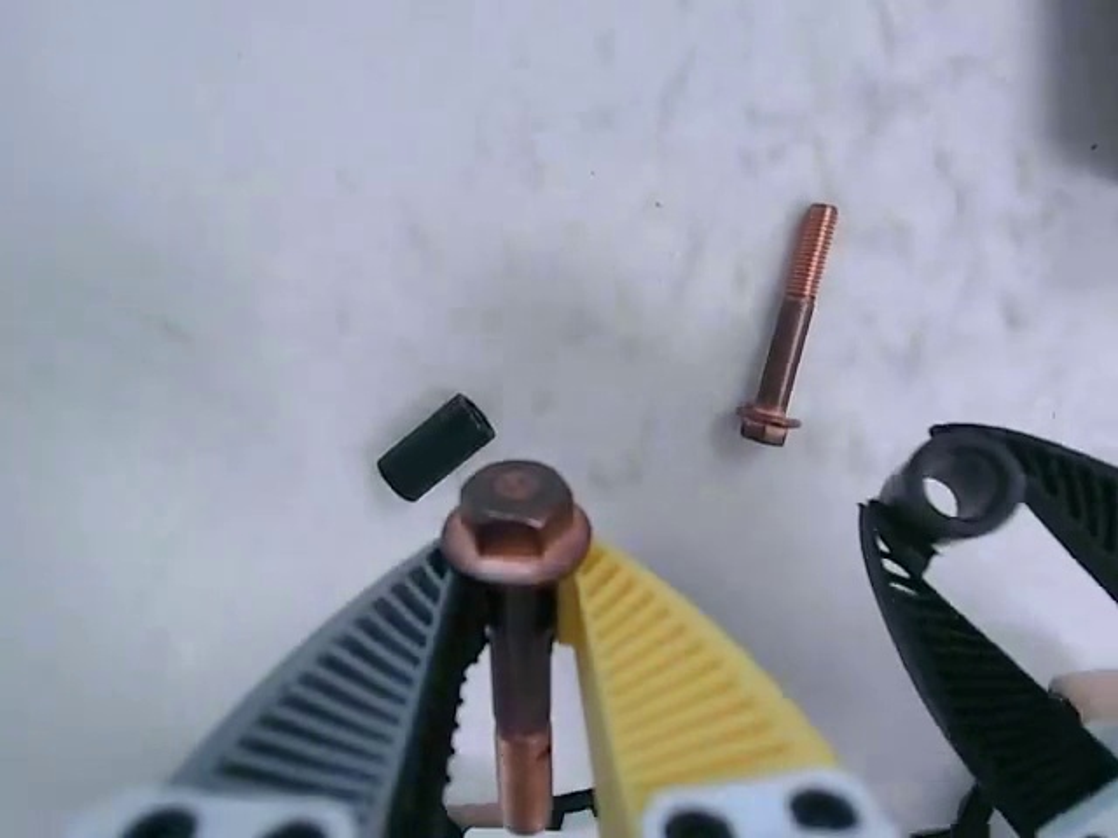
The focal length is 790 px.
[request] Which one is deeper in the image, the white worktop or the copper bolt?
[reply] the white worktop
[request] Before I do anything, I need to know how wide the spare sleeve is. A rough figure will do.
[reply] 2 cm
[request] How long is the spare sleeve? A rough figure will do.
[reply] 4 cm
